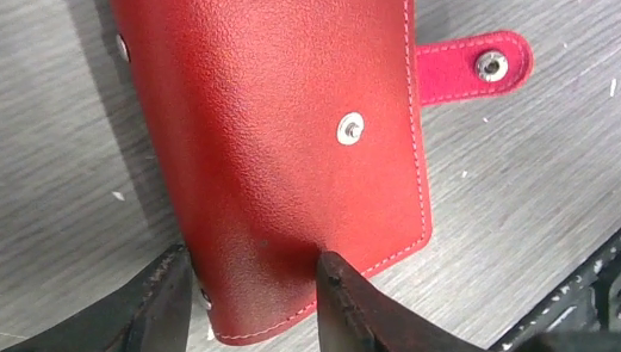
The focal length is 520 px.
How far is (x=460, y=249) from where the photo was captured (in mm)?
235

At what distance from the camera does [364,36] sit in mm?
131

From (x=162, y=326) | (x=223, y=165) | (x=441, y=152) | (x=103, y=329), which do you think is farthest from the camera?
(x=441, y=152)

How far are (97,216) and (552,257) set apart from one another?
0.799ft

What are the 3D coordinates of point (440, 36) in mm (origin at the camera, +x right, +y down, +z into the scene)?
(46, -50, 192)

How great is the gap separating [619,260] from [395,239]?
232 mm

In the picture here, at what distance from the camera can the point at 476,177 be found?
22.8 cm

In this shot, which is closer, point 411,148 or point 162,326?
point 162,326

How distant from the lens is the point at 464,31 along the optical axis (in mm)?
199

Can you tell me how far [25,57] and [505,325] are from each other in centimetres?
25.7

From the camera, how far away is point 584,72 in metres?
0.256

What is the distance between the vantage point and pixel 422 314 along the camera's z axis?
0.757 feet

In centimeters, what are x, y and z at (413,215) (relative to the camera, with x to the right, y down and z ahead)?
(3.1, 1.2, 16.4)

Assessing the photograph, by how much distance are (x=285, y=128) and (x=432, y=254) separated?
12.0 centimetres

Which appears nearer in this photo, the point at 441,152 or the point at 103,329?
the point at 103,329

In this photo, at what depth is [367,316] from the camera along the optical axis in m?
0.093

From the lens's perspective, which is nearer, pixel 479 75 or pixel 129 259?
pixel 129 259

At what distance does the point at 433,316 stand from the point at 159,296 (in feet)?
0.538

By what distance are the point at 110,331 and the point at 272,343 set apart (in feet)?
0.353

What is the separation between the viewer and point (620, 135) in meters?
0.294

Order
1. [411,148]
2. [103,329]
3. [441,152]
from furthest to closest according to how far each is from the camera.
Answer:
[441,152] → [411,148] → [103,329]

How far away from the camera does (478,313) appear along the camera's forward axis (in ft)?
0.847

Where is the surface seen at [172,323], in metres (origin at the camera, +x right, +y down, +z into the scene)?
(-0.032, 0.034, 0.116)
